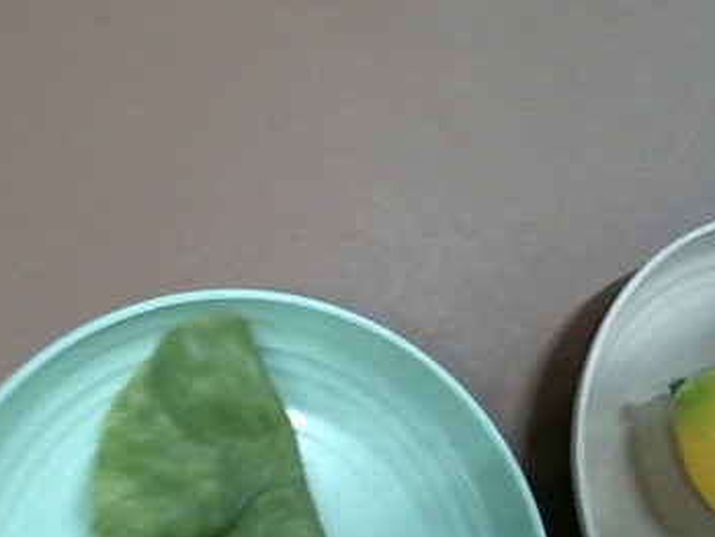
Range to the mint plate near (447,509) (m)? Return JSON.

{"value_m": 0.268}

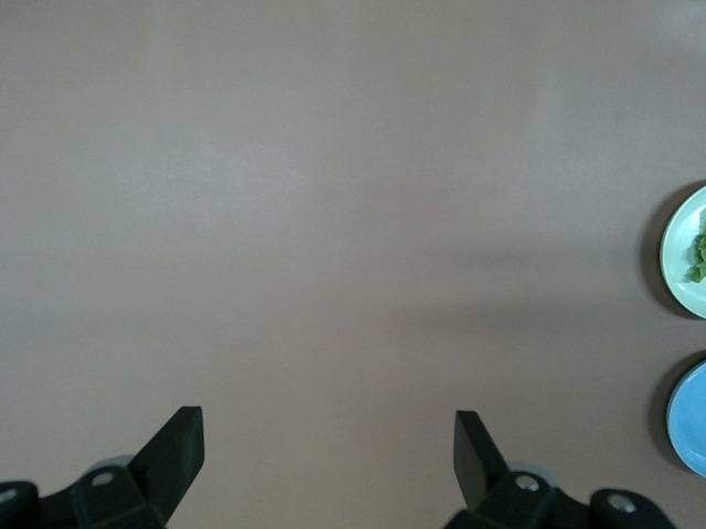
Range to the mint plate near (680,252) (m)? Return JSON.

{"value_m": 0.585}

